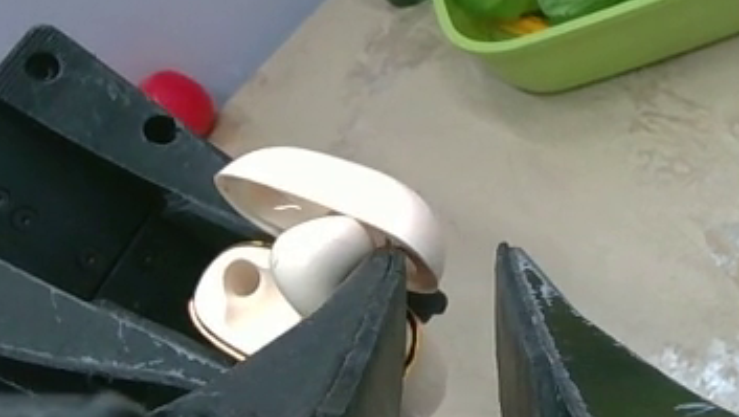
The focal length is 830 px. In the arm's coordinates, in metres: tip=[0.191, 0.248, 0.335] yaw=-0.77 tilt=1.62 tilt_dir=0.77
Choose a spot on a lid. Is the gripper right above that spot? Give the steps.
Lid: at (279, 187)
Going straight down, the gripper lands at: (444, 262)
Gap right in the image ~ -0.025 m
Gap up in the image ~ 0.013 m
Image right, in the arm's axes = (cos(yaw), sin(yaw)) = (cos(-0.77), sin(-0.77)) = (0.718, -0.696)
Image up, in the arm's axes = (-sin(yaw), cos(yaw)) = (0.696, 0.718)
Move = gap right * image right + gap up * image up = -0.025 * (0.718, -0.696) + 0.013 * (0.696, 0.718) = (-0.009, 0.027) m
New position = tip + move = (0.191, 0.248) + (-0.009, 0.027) = (0.182, 0.275) m
Distance to move = sqrt((-0.009)**2 + 0.027**2) = 0.028 m
Lined up (within 0.02 m)? 0.028 >= 0.02, so no
